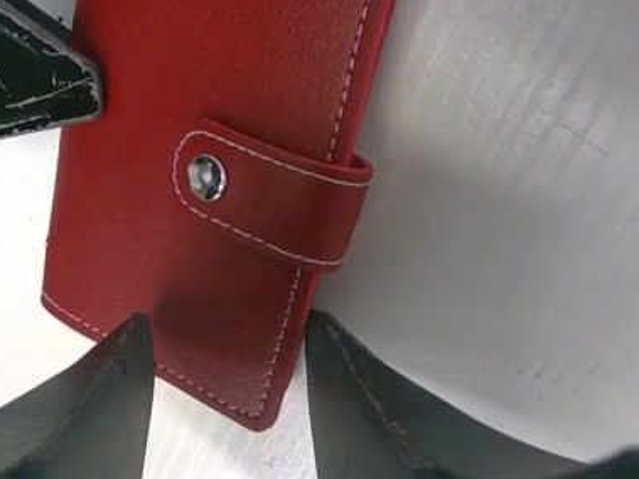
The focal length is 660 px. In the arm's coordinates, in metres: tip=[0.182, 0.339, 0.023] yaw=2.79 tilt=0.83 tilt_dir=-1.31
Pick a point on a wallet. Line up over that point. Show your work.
Wallet: at (231, 21)
Where the gripper would land: (230, 325)
Gap right in the image ≈ 0.004 m
Gap up in the image ≈ 0.065 m
Image right, in the arm's axes = (cos(yaw), sin(yaw)) = (cos(2.79), sin(2.79)) = (-0.939, 0.344)
Image up, in the arm's axes = (-sin(yaw), cos(yaw)) = (-0.344, -0.939)
Move = gap right × image right + gap up × image up = 0.004 × (-0.939, 0.344) + 0.065 × (-0.344, -0.939) = (-0.026, -0.060) m
New position = tip + move = (0.182, 0.339) + (-0.026, -0.060) = (0.156, 0.279) m
Length of the move = √((-0.026)² + (-0.060)²) = 0.065 m
Lined up to begin with (within 0.02 m)? 0.065 ≥ 0.02, so no
